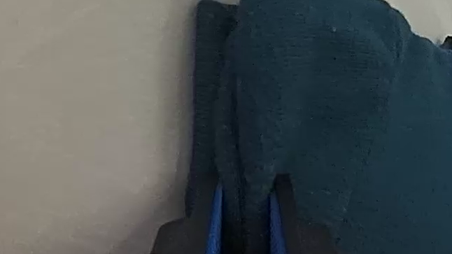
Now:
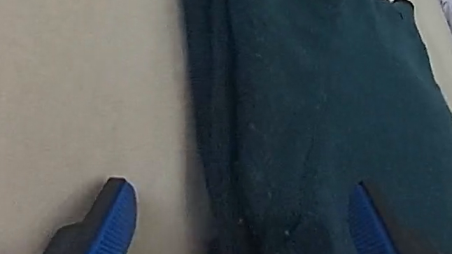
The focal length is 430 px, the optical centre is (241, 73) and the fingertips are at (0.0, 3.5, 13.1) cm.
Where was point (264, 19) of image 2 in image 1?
[294, 97]
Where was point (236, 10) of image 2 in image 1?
[258, 88]
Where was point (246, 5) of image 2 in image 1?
[272, 81]
